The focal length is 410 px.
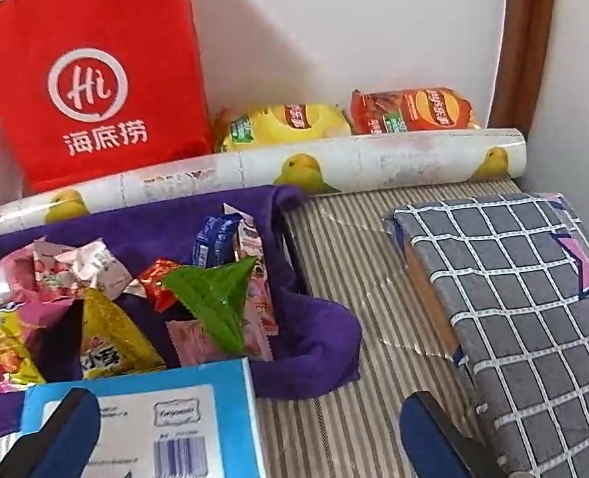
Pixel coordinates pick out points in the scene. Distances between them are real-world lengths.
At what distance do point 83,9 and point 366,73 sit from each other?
386mm

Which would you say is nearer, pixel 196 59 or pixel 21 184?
pixel 196 59

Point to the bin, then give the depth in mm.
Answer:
(143, 228), 401 mm

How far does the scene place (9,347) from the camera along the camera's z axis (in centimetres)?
25.7

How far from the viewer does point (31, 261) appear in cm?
33.1

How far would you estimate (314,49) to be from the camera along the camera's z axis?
518mm

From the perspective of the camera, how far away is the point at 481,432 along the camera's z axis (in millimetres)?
261

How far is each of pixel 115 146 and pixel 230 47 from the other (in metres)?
0.20

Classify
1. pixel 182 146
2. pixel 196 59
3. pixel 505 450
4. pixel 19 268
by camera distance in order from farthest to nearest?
1. pixel 182 146
2. pixel 196 59
3. pixel 19 268
4. pixel 505 450

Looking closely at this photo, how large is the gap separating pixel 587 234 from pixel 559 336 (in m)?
0.15

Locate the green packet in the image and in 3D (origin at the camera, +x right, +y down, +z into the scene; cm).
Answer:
(216, 295), at (-5.3, 3.9, 27.8)

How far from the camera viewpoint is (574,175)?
1.666 ft

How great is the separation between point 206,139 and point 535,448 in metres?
0.42

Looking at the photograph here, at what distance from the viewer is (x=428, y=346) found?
321 millimetres

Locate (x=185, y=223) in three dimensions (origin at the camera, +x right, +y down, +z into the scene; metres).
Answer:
(-0.109, -0.016, 0.406)

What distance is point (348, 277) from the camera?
0.38 metres

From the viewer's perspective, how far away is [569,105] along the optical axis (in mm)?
483

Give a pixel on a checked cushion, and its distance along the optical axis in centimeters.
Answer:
[544, 322], 30.5 centimeters

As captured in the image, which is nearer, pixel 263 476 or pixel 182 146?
pixel 263 476

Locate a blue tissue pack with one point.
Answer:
[176, 429]

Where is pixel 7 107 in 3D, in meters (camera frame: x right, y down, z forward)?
(-0.299, -0.150, 0.346)
